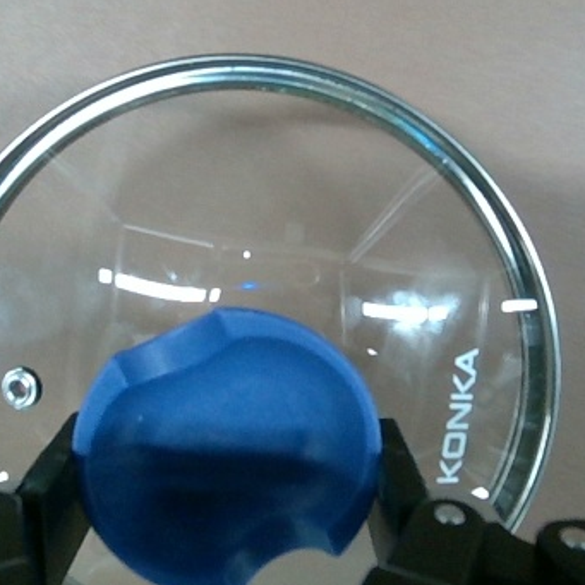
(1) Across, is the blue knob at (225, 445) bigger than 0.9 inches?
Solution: yes
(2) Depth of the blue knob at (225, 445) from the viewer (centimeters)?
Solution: 12.7 centimeters
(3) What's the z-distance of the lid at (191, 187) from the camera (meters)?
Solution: 0.247 meters
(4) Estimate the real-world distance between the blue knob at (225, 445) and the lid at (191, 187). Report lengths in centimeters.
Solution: 13.4 centimeters
